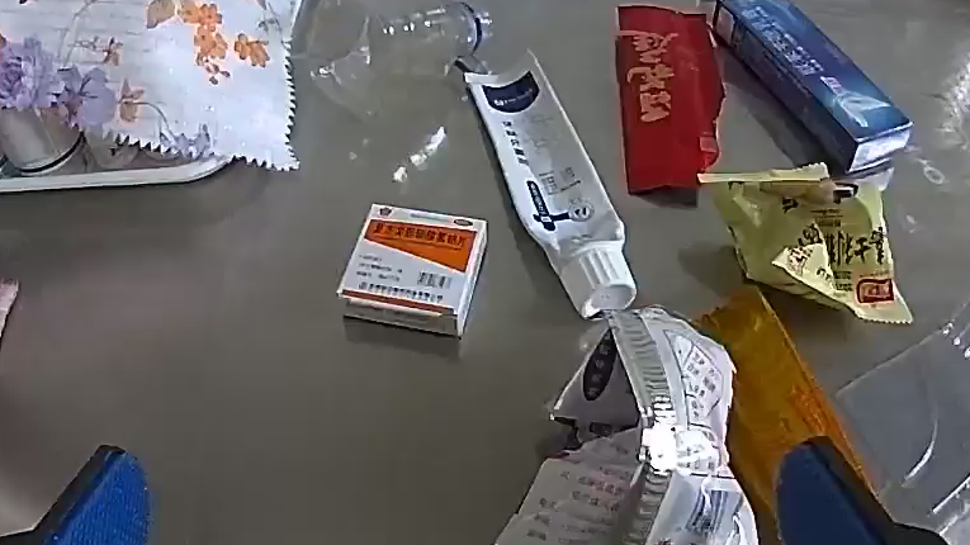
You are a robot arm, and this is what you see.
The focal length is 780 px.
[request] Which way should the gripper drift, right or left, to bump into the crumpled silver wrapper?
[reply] Right.
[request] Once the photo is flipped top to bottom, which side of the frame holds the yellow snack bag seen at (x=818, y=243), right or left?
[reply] Right.
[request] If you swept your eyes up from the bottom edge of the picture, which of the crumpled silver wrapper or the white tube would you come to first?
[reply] The crumpled silver wrapper.
